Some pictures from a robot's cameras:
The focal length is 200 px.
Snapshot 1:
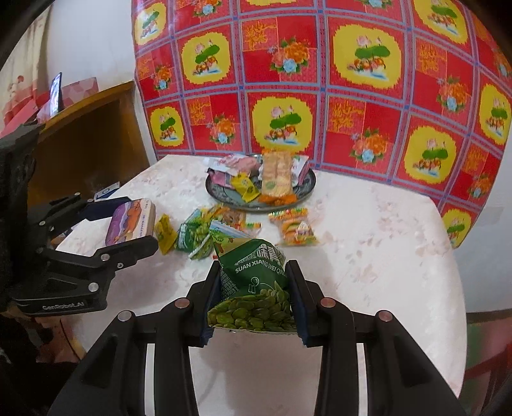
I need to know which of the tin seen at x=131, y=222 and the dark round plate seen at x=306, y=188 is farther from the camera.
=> the dark round plate
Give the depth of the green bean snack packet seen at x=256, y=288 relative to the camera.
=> 87 millimeters
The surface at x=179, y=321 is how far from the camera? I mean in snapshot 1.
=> 64 millimeters
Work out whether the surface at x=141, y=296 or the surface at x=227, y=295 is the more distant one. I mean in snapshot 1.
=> the surface at x=141, y=296
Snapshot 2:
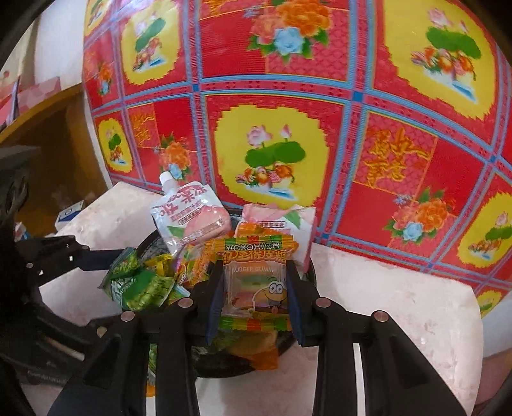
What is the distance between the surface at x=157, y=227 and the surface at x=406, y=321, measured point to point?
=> 256 millimeters
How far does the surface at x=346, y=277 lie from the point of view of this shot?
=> 172 millimeters
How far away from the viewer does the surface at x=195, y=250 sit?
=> 140 millimeters
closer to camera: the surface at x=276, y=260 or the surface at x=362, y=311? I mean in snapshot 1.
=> the surface at x=276, y=260
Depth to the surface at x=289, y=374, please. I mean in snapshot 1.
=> 114 millimeters
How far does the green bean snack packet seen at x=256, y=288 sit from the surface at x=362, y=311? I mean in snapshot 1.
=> 128 millimeters
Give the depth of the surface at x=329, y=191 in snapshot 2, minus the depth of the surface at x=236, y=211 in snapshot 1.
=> -78 millimeters
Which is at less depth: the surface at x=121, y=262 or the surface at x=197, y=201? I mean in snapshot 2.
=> the surface at x=121, y=262
